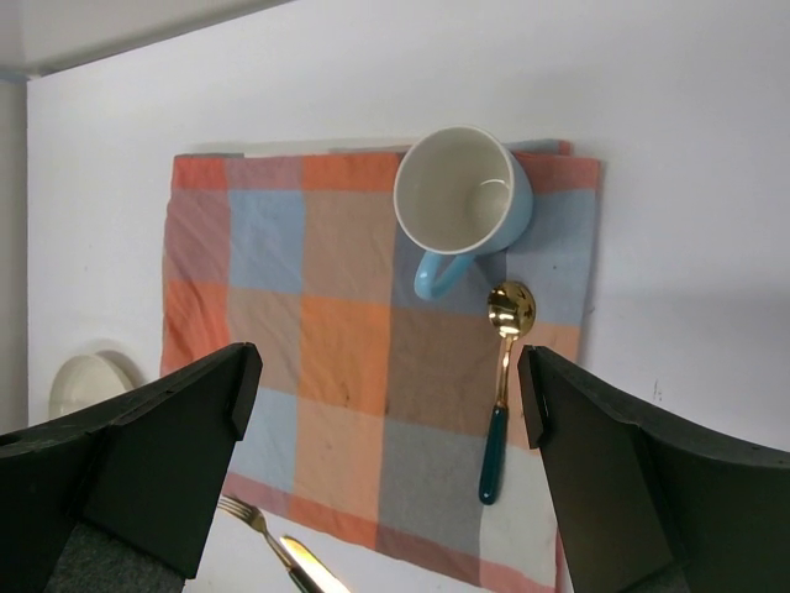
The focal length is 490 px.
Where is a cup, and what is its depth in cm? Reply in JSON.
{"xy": [464, 198], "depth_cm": 39.7}
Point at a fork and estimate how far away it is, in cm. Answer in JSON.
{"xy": [235, 507], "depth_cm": 54.2}
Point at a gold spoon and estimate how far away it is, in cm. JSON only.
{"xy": [511, 302], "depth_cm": 38.3}
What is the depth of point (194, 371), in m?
0.117
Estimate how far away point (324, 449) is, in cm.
48.1
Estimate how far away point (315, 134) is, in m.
0.480
